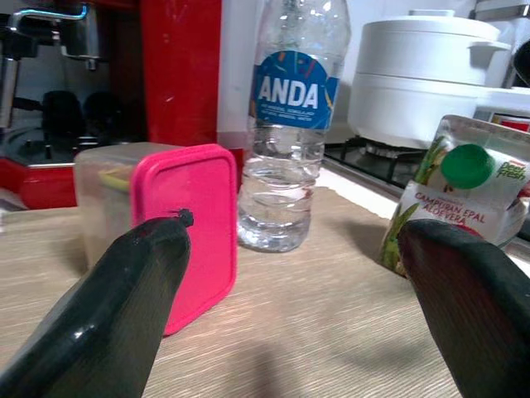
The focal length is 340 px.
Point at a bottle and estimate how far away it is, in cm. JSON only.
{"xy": [289, 123], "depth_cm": 21.5}
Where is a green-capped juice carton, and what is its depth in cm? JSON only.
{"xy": [448, 200], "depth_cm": 21.3}
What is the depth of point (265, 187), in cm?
23.2
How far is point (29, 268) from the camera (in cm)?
20.8
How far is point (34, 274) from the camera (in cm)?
20.3
